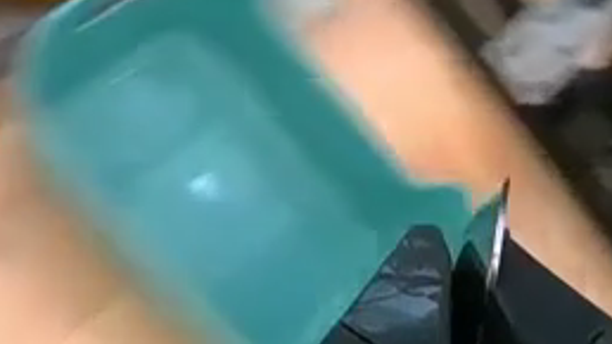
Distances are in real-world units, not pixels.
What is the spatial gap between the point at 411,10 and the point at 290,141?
0.151 meters

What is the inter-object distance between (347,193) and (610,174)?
219mm

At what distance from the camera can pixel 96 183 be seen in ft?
1.232

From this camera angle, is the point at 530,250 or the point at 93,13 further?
the point at 530,250

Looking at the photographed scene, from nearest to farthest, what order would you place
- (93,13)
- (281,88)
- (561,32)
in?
(93,13)
(281,88)
(561,32)

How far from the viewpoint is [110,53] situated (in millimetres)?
383

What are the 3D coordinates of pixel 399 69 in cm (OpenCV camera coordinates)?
(6.1, -6.6, 49.3)

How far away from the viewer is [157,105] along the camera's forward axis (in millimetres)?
403

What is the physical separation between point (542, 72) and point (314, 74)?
7.99 inches

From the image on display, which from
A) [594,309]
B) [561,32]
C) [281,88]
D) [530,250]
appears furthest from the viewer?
[561,32]

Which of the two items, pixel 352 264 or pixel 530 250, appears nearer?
pixel 352 264

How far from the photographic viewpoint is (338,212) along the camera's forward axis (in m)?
0.431

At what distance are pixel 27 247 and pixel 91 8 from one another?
0.367ft

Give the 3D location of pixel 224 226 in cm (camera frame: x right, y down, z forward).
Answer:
(-4.1, 2.7, 40.0)

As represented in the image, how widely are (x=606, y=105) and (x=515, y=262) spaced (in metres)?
0.443

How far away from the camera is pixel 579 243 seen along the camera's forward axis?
20.43 inches

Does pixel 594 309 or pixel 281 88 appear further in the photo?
pixel 281 88

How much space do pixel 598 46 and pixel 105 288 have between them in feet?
1.275

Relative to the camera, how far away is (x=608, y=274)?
1.709 ft

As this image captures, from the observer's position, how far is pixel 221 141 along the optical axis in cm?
41.4

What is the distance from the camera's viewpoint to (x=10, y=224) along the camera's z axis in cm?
35.6

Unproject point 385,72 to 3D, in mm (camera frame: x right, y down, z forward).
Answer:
(52, -64, 487)

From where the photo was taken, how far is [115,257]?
1.223 ft
